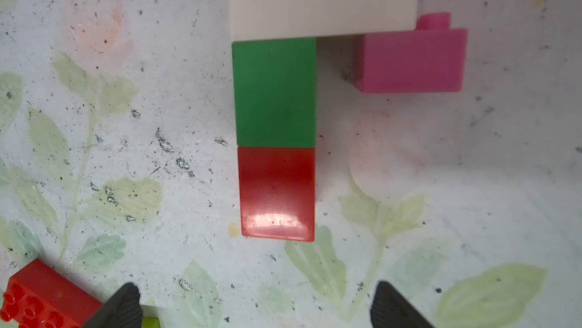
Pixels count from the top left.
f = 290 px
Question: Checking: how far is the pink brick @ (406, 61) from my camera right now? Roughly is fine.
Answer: roughly 10 centimetres

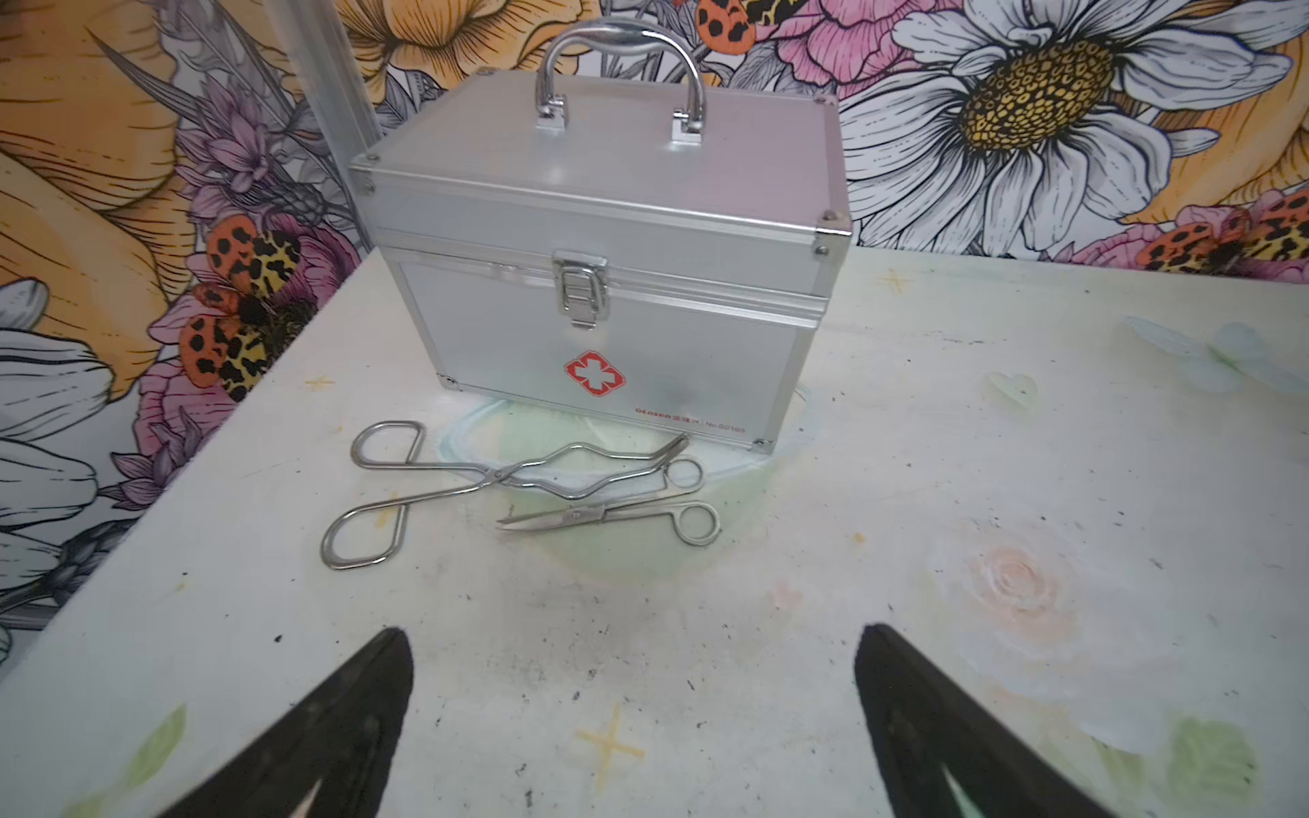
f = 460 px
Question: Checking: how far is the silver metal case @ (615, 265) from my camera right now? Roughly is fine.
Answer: roughly 24 centimetres

